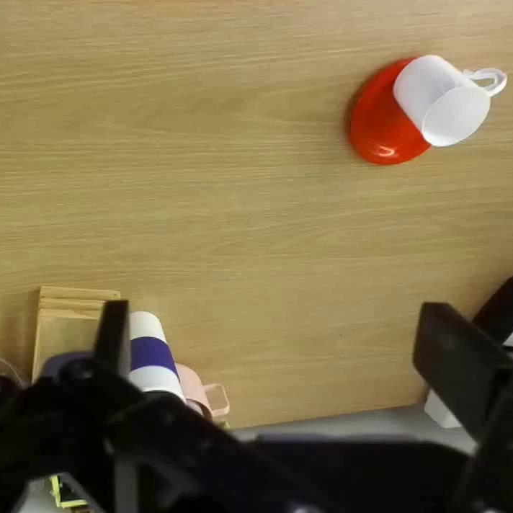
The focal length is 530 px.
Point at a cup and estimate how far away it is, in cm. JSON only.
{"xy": [445, 103], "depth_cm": 57.7}
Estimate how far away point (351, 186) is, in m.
0.721
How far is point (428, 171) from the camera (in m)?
0.728
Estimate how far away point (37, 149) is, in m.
0.621
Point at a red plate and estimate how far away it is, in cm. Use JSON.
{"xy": [387, 143], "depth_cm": 68.2}
